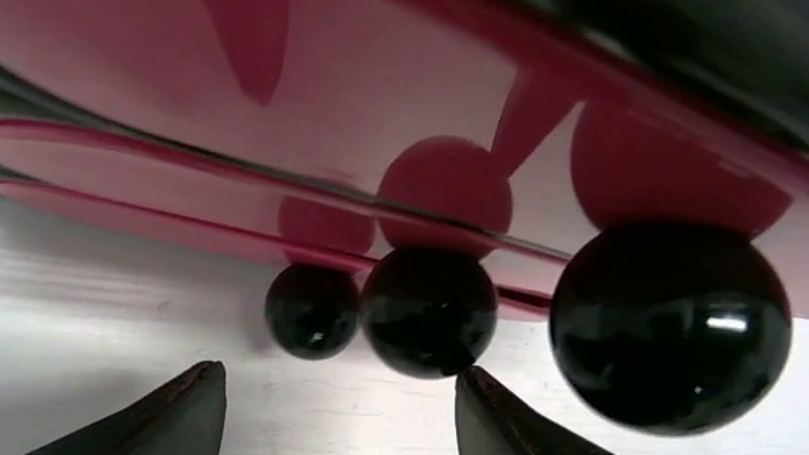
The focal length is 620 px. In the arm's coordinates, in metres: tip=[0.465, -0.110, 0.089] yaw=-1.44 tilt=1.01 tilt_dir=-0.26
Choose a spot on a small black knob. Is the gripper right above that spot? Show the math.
Small black knob: pixel (428, 302)
Where the gripper would land: (337, 377)
Offset right in the image ≈ 0.007 m
Offset up in the image ≈ 0.018 m
Image right, in the arm's axes = (cos(yaw), sin(yaw)) = (cos(-1.44), sin(-1.44)) = (0.130, -0.991)
Image up, in the arm's axes = (-sin(yaw), cos(yaw)) = (0.991, 0.130)
Move = offset right * image right + offset up * image up = 0.007 * (0.130, -0.991) + 0.018 * (0.991, 0.130) = (0.019, -0.005) m
Target = tip + move = (0.465, -0.110) + (0.019, -0.005) = (0.484, -0.115) m
Length of the move = sqrt(0.019^2 + (-0.005)^2) = 0.01965 m
Lined up (within 0.02 m)? 0.01965 < 0.02, so yes
